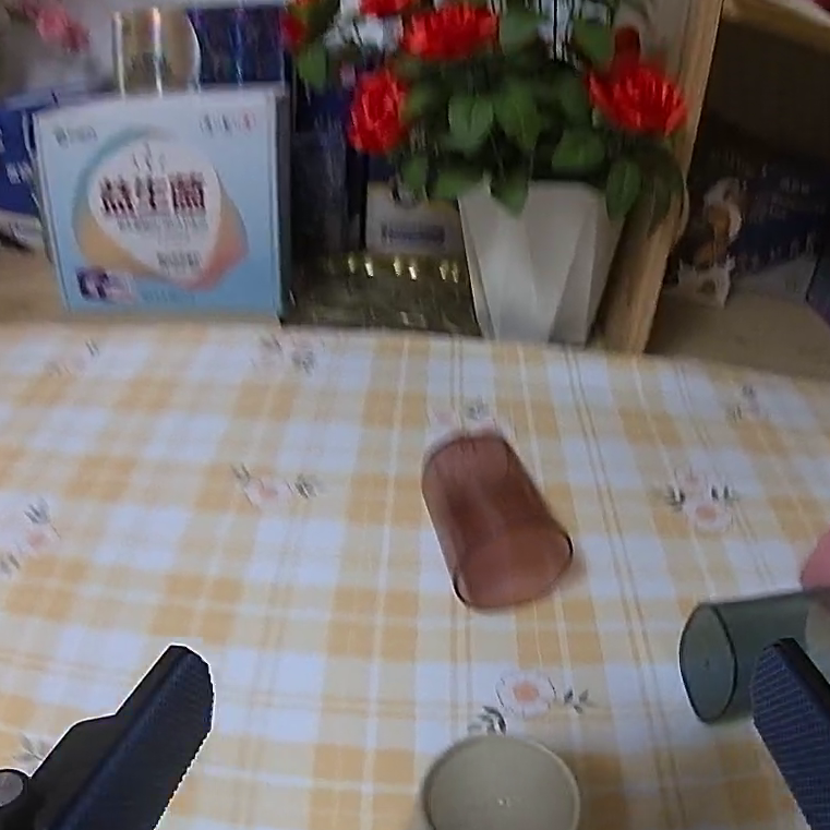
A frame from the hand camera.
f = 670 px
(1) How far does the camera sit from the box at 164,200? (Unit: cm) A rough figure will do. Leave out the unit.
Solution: 60
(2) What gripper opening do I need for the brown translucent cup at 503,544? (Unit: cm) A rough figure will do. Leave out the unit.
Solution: 6
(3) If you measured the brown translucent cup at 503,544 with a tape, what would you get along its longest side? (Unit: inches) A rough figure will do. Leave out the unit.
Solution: 4
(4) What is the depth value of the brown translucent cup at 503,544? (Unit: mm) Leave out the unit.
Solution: 352
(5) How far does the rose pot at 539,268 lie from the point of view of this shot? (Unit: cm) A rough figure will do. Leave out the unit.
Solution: 59
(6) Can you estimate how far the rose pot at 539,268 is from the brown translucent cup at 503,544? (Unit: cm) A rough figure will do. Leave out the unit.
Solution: 32
